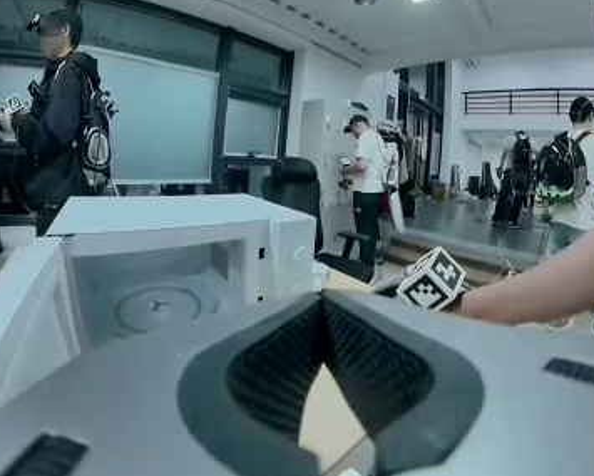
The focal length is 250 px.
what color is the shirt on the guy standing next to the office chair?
White
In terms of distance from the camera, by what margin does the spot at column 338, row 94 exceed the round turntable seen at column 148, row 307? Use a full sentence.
Subtracting the depth of the round turntable seen at column 148, row 307 from that of the spot at column 338, row 94 gives 2.68m.
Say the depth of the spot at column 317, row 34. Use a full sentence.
Along the camera's viewing axis, the spot at column 317, row 34 is 2.55m out.
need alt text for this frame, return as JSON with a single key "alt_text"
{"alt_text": "Wrist camera view past dark gripper jaws toward an open white microwave, with several people wearing backpacks in a large room behind it."}
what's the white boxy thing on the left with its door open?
A microwave
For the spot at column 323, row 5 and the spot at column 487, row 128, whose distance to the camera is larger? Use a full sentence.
For the spot at column 323, row 5 versus the spot at column 487, row 128, the deeper object is the spot at column 487, row 128.
